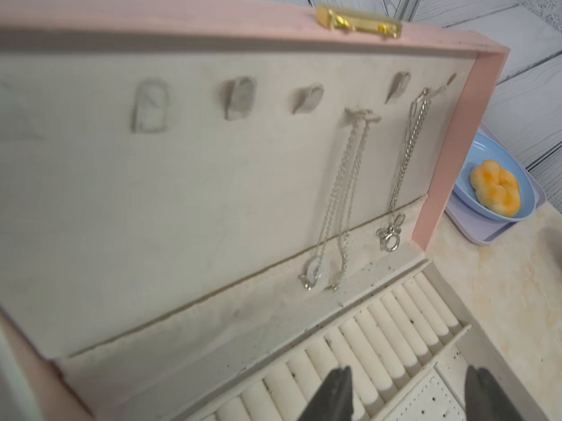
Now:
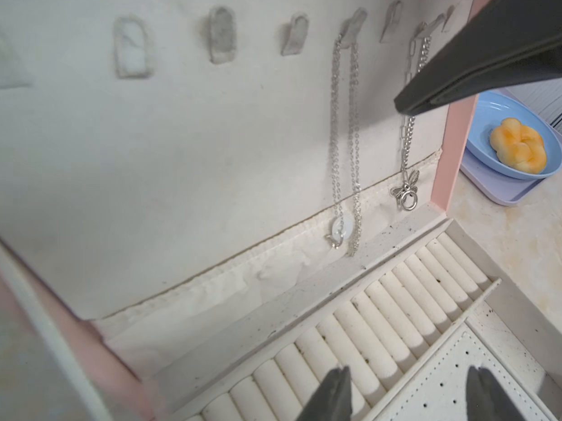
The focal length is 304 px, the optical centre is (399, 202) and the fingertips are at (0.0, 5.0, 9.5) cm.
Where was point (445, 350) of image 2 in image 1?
[413, 395]
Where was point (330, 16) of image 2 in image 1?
[343, 84]
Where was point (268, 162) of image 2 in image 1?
[264, 211]
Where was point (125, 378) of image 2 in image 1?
[79, 414]
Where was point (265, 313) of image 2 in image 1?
[236, 349]
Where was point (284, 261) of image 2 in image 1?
[264, 298]
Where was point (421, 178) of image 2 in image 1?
[406, 220]
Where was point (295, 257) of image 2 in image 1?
[274, 295]
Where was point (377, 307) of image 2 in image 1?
[350, 346]
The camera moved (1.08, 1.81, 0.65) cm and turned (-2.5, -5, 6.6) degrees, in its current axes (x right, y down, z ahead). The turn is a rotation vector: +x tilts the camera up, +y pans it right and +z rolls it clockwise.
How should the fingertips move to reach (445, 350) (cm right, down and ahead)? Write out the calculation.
In image 1: (413, 395)
Lens distortion: small, but non-square pixels can throw off triangulation
Depth ≈ 20.8 cm
Right of the camera ≈ 3.1 cm
Down from the camera ≈ 9.4 cm
Offset = (right, down, depth) − fingertips = (3.1, 9.4, 20.8) − (0.0, 5.0, 9.5) = (3.1, 4.4, 11.3) cm
Between the fingers? no
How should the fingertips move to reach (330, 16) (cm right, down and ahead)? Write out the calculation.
In image 1: (343, 84)
Lens distortion: small
With the camera's turn undone = (343, 84) rotated by (2.5, 5, -6.6) degrees = (355, 76)
Disparity in y = 76 − 16 = 60 px
Pixels from centre = 76 − 202 = -126 px
Depth = (focal length × move down − pixels from centre × move ahead) ÷ disparity = (304 × 1.81 − (-126) × 0.65) ÷ 60 = (550.24 − (-81.9)) ÷ 60 = 632.14 ÷ 60 = 10.5 cm
Right of the camera ≈ -2.4 cm
Down from the camera ≈ -6.1 cm
Offset = (right, down, depth) − fingertips = (-2.4, -6.1, 10.5) − (0.0, 5.0, 9.5) = (-2.4, -11.1, 1.0) cm
Between the fingers? no
